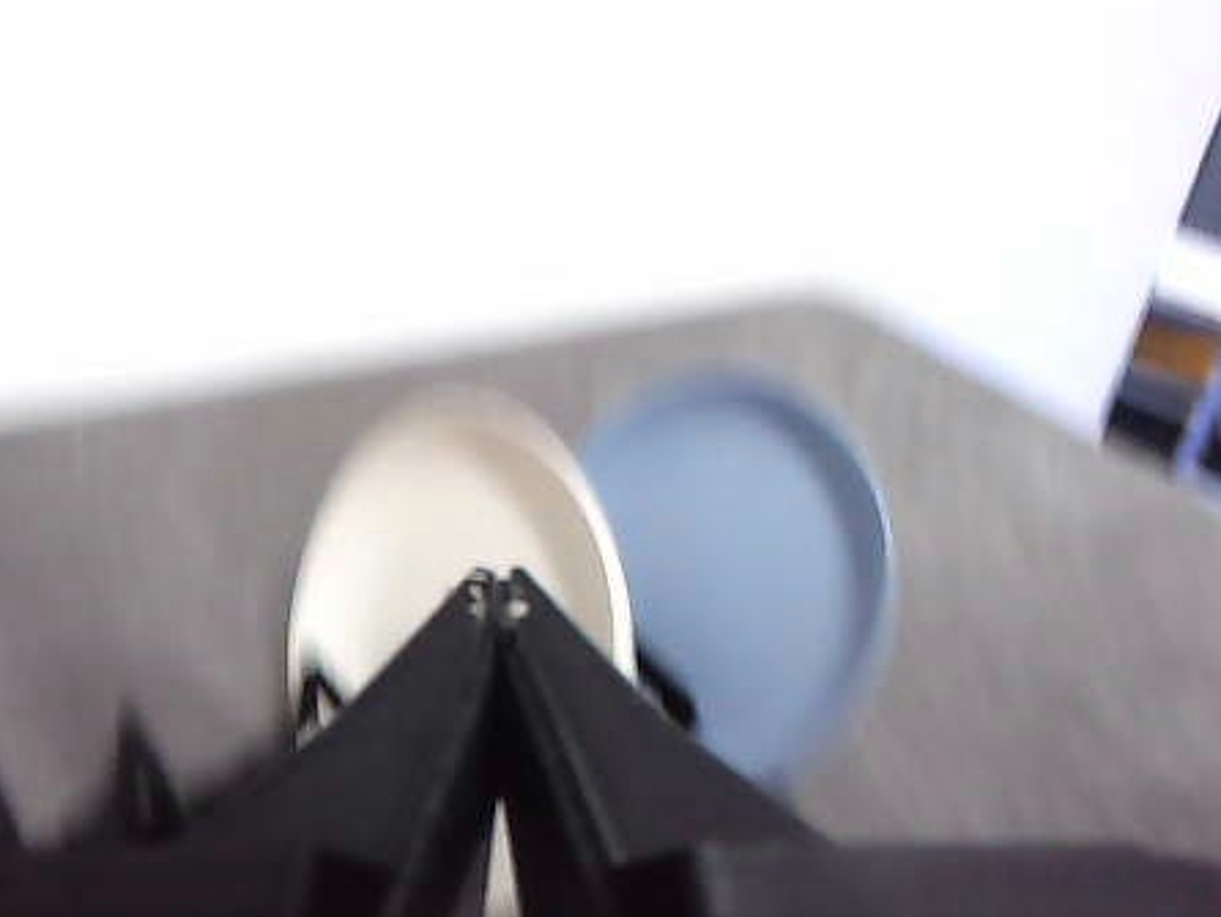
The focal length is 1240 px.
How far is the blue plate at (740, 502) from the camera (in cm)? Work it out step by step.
Actual size ≈ 19.0 cm
Edges: (700, 376), (817, 753)
Apparent size = sqrt((817 - 700)^2 + (753 - 376)^2) = 395 px
Distance = focal length * actual size / apparent size = 1240 * 19.0 / 395 = 59.6 cm
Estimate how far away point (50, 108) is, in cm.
74.2
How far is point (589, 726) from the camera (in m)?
0.095
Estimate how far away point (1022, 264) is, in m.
1.404
